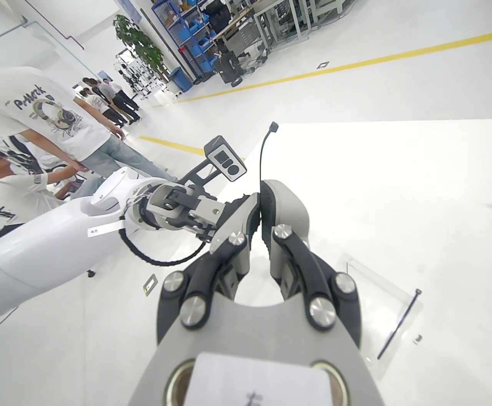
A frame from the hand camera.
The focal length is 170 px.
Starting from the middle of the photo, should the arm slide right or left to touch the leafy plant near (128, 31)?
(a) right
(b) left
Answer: b
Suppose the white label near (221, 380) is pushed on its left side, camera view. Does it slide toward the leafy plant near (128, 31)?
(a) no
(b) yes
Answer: a
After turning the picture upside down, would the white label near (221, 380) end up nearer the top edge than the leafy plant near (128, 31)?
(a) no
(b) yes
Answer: b
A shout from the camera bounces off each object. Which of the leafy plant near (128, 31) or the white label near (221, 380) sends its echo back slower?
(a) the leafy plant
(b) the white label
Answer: a
